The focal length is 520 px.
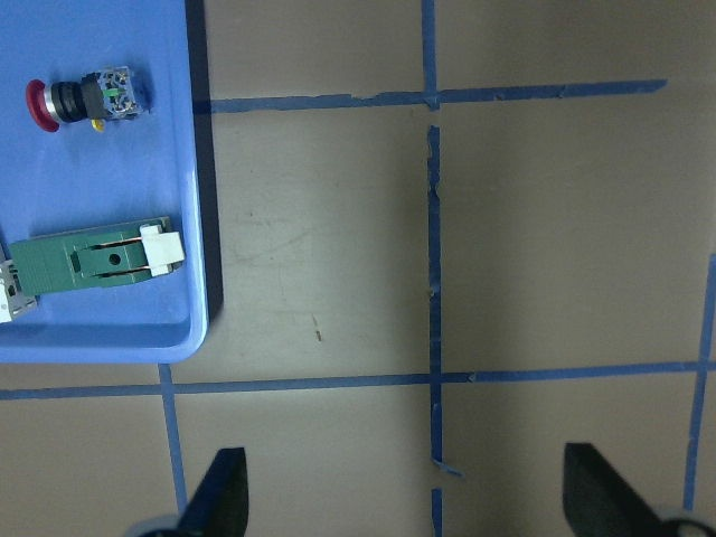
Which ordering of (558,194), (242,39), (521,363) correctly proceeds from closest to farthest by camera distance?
(242,39), (558,194), (521,363)

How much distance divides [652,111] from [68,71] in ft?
1.501

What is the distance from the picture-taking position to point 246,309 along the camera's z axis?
17.52 inches

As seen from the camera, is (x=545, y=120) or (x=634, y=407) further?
(x=634, y=407)

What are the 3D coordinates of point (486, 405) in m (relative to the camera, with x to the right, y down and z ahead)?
(0.113, 0.122, 0.469)

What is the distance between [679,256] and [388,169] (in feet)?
0.846

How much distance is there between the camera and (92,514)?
0.491m

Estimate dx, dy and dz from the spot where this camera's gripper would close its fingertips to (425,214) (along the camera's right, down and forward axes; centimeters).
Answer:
(4.1, -10.4, 26.7)

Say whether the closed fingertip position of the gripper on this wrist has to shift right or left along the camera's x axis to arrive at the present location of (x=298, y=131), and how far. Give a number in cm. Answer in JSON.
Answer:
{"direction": "left", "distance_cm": 6.2}

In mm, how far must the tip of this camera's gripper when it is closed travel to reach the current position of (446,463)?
351

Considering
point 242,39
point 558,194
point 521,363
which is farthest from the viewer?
point 521,363

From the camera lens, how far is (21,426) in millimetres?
469

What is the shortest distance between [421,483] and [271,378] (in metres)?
0.173

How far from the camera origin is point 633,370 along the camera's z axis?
462 mm

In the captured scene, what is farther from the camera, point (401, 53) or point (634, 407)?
point (634, 407)

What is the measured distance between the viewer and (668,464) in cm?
48.5

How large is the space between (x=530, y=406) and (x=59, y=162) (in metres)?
0.450

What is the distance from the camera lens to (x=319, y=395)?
18.29 inches

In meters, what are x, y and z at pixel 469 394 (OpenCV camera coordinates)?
(0.097, 0.111, 0.466)

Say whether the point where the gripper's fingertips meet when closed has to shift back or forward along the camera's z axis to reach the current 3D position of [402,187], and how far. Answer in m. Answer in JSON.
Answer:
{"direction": "forward", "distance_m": 0.262}

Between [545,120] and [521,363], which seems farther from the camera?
[521,363]

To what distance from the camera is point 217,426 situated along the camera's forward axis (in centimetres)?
47.1

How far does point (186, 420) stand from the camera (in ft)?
1.538

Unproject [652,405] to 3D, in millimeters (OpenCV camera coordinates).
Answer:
(265, 123, 470)

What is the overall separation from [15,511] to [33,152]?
339mm

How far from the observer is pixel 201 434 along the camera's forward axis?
1.551ft

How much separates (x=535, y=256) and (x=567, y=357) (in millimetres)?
98
